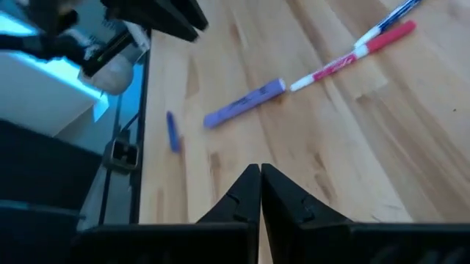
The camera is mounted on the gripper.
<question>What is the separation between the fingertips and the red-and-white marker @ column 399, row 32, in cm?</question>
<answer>~23.2cm</answer>
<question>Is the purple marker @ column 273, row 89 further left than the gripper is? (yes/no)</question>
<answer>No</answer>
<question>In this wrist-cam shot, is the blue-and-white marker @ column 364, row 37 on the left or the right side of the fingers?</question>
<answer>Right</answer>
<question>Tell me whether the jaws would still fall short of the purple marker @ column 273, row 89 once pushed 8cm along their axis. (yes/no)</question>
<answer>Yes</answer>
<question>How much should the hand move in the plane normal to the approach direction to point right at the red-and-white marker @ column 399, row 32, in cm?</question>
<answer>Right: 15.2cm, up: 6.6cm</answer>
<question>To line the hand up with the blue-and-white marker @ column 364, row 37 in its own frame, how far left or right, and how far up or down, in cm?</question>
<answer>Right: 12.7cm, up: 6.2cm</answer>
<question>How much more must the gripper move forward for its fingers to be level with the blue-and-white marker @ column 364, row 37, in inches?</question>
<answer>~7.2in</answer>
